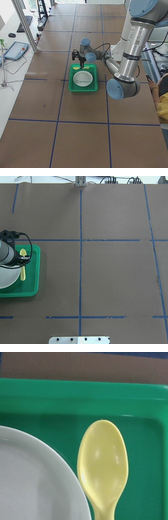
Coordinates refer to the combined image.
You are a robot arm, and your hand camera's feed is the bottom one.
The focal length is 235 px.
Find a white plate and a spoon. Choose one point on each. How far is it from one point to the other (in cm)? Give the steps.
White plate: pixel (17, 494), depth ~ 20.6 cm
Spoon: pixel (103, 467), depth ~ 15.5 cm
Gap across the image ~ 8.1 cm
Depth gap = 20.6 - 15.5 = 5.1 cm
Straight-line distance = sqrt(gap across the image**2 + depth gap**2) = sqrt(8.1**2 + 5.1**2) = 9.6 cm
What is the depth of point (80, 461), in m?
0.157
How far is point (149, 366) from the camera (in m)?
0.238
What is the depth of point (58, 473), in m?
0.203
